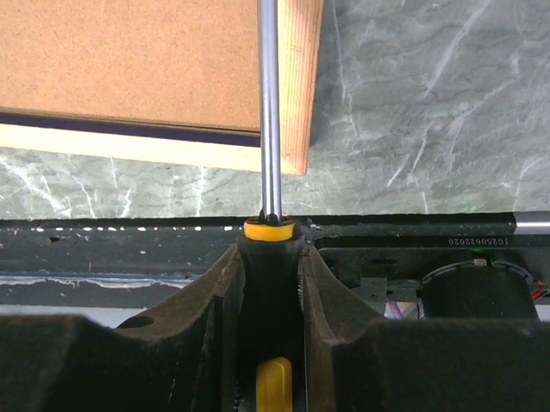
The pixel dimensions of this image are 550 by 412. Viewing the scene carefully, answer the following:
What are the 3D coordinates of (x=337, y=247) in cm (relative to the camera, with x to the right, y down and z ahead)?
(4.0, 2.6, 23.5)

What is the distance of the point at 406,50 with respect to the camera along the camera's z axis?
14.4cm

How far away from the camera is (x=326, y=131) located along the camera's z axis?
0.178 meters

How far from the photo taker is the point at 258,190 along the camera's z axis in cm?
21.5

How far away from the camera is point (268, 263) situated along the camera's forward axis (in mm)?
118

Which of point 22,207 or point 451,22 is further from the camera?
point 22,207

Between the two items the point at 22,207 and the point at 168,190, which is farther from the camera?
the point at 22,207

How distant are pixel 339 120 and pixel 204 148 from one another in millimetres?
64

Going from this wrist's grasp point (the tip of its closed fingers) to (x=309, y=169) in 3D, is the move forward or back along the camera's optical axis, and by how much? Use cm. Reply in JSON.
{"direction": "forward", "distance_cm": 4.8}

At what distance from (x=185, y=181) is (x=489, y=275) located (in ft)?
0.598

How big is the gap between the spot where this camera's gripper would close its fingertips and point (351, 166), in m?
0.070

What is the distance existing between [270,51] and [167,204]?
145 millimetres

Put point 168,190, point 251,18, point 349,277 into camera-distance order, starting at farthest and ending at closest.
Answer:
point 349,277 > point 168,190 > point 251,18

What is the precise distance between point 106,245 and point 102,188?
66 mm

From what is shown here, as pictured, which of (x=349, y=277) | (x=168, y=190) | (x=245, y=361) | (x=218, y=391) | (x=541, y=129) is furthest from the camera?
(x=349, y=277)

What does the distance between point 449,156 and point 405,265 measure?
8.7cm

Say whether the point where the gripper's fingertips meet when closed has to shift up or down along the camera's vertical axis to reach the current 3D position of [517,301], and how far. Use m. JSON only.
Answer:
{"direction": "down", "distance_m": 0.035}

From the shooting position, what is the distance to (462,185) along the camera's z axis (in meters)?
0.193

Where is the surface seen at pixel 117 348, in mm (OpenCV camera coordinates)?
(-18, 16, 43)

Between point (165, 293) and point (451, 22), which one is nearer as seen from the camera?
point (451, 22)

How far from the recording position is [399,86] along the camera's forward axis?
0.156m

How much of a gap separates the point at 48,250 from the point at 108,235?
2.56 inches

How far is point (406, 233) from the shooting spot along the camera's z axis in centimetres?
22.7

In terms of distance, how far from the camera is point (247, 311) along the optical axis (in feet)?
0.390

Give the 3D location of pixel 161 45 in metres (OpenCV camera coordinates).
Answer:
(-0.044, -0.063, 0.148)

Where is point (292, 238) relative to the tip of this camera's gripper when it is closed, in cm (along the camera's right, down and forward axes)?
(0.6, -0.8, -2.9)

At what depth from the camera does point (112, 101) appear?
171mm
